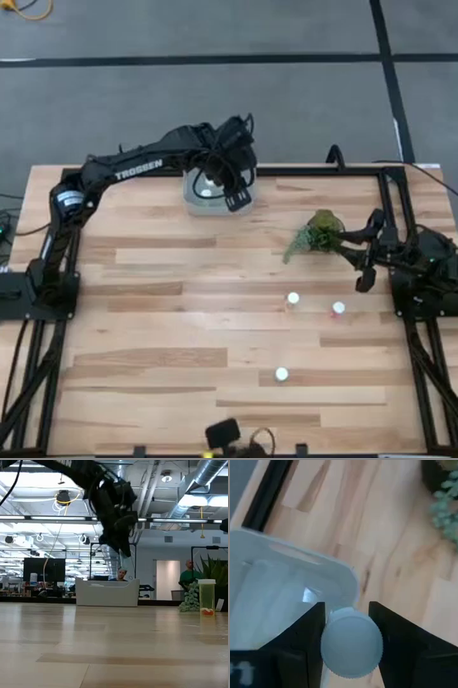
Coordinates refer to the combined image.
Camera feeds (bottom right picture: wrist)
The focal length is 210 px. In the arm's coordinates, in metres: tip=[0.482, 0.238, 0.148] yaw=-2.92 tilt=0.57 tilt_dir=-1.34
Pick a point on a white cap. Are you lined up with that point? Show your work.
White cap: pixel (352, 643)
Where the gripper would land: (349, 611)
Gap right in the image ~ -0.001 m
Gap up in the image ~ -0.014 m
Image right, in the arm's axes = (cos(yaw), sin(yaw)) = (cos(-2.92), sin(-2.92)) = (-0.976, -0.220)
Image up, in the arm's axes = (-sin(yaw), cos(yaw)) = (0.220, -0.976)
Move = gap right * image right + gap up * image up = -0.001 * (-0.976, -0.220) + (-0.014) * (0.220, -0.976) = (-0.002, 0.014) m
Goal = tip + move = (0.482, 0.238) + (-0.002, 0.014) = (0.480, 0.252) m
Length of the move = sqrt((-0.002)**2 + 0.014**2) = 0.014 m
Lined up (within 0.02 m)? 0.014 < 0.02, so yes
